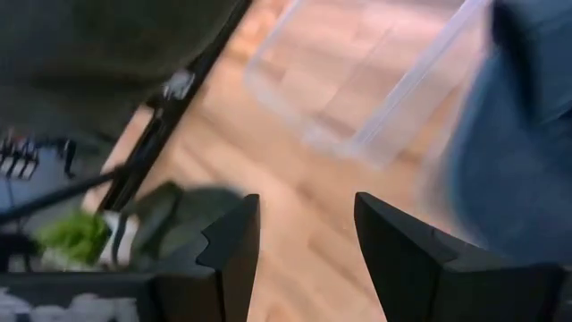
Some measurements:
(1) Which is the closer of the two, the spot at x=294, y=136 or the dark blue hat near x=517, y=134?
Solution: The dark blue hat near x=517, y=134
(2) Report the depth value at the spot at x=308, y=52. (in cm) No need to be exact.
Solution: Around 51 cm
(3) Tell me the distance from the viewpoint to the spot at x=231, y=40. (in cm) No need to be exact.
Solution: Around 64 cm
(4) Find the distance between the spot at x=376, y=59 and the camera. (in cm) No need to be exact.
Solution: Around 43 cm
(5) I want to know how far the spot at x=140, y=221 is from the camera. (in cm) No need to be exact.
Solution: Around 57 cm
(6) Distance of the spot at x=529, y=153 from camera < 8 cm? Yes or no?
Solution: No
